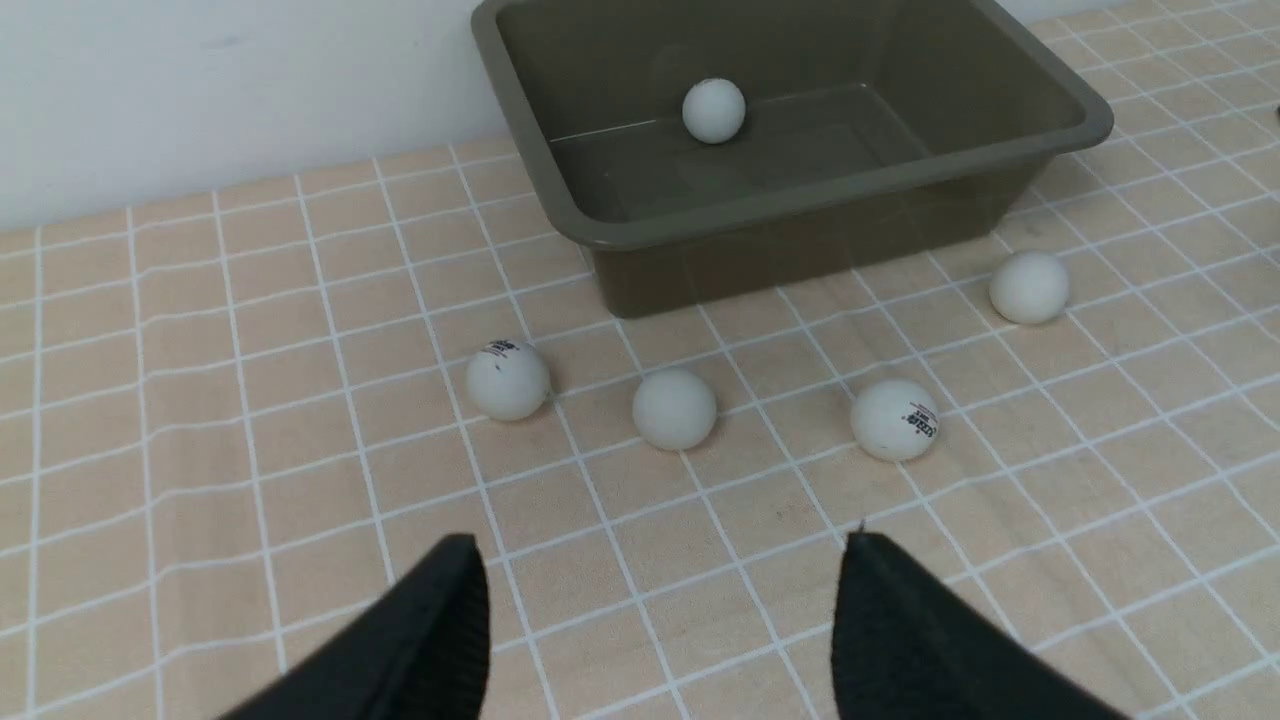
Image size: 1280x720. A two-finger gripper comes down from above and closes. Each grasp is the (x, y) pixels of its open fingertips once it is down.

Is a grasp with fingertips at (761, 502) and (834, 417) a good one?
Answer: No

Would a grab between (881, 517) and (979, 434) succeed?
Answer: No

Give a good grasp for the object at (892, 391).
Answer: [[827, 414], [948, 463]]

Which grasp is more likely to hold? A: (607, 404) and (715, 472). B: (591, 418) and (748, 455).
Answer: B

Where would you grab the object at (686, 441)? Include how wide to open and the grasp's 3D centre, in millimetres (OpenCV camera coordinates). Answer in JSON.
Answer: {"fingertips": [[611, 420], [733, 433]], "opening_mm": 59, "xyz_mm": [14, 27, 436]}

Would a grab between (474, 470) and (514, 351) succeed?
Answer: No

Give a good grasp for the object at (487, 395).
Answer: [[451, 397], [563, 416]]

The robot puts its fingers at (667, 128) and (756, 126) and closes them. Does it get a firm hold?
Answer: Yes

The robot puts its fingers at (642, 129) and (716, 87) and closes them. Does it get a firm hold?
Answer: No

